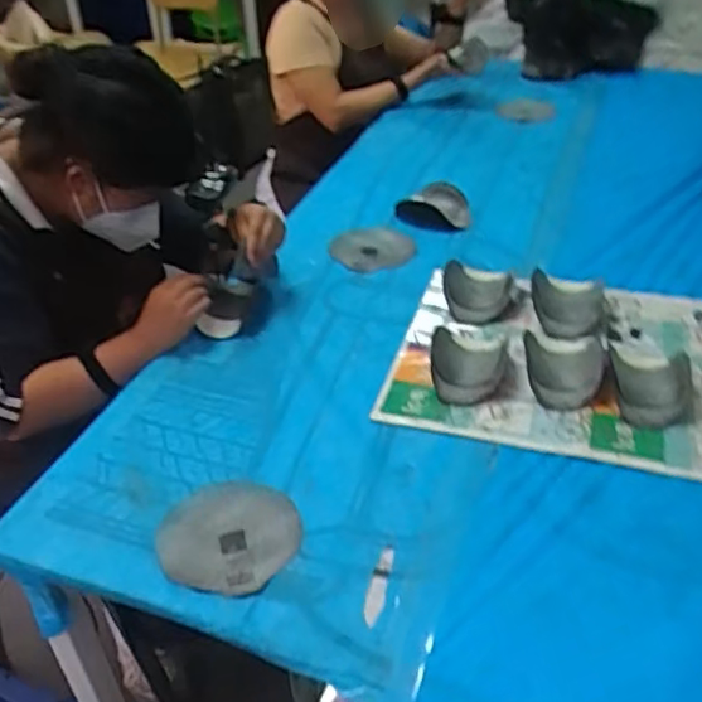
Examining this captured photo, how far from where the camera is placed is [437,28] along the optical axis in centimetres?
273.5

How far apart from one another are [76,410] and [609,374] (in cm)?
74.6

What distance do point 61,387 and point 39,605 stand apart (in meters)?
0.320

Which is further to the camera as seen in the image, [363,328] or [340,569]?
[363,328]

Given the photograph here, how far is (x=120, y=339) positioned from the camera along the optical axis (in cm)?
109.0

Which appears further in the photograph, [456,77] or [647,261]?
[456,77]

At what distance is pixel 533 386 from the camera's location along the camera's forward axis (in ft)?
3.350

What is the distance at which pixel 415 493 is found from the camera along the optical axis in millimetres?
856

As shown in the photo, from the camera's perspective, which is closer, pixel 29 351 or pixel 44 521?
pixel 44 521

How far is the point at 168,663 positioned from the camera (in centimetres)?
141.8

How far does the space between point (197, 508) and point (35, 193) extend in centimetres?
61.5

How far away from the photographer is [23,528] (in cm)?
84.5

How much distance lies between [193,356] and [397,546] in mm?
455

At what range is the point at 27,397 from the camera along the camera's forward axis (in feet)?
3.484

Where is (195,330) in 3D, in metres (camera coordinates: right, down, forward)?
(-0.228, -0.030, 1.100)

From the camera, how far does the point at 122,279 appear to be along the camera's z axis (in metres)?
1.153

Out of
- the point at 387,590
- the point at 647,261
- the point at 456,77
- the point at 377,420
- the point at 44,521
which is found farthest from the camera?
the point at 456,77

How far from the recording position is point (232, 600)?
74.7 centimetres

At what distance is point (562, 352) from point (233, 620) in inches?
23.55

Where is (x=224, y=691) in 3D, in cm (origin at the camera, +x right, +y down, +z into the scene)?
(-25.0, 67.4, 147.5)

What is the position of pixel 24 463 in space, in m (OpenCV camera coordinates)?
(-0.532, 0.183, 1.218)

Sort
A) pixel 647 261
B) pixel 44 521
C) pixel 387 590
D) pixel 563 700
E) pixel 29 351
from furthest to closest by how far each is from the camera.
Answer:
pixel 647 261 > pixel 29 351 > pixel 44 521 > pixel 387 590 > pixel 563 700

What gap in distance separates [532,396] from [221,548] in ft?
1.528
